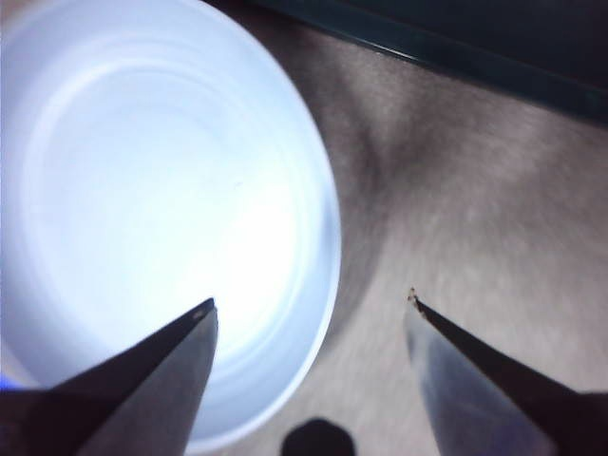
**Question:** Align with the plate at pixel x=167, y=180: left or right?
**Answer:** left

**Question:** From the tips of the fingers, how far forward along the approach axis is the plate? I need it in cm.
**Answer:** 9.2

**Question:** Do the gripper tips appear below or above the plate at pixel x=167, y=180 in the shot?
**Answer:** below

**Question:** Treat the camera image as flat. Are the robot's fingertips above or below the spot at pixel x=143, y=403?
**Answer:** above

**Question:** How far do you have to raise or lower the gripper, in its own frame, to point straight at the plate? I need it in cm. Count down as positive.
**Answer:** -1.9

